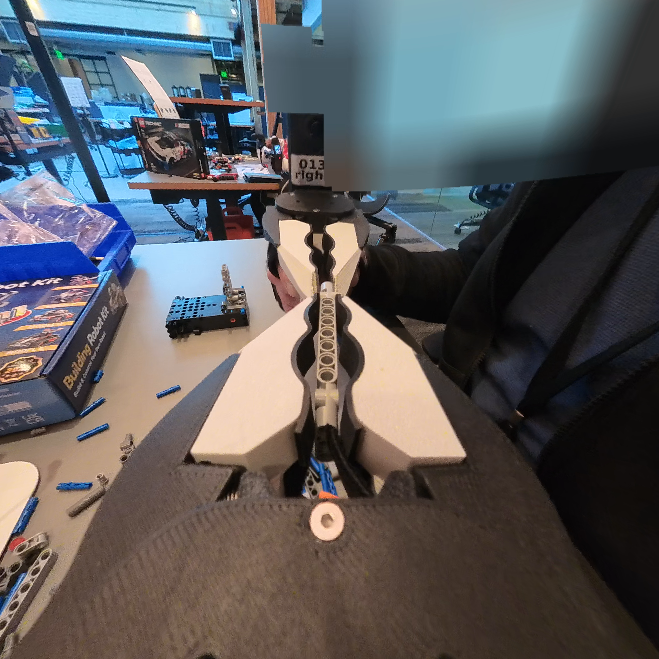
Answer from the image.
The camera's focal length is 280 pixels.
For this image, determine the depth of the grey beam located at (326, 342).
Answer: 11.6 centimeters
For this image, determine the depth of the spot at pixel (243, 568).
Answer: 4.4 centimeters
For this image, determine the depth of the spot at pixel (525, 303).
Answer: 25.2 centimeters
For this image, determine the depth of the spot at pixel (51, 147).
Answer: 259.5 centimeters
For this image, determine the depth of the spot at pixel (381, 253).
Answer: 34.3 centimeters
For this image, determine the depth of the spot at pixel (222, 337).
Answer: 38.3 centimeters
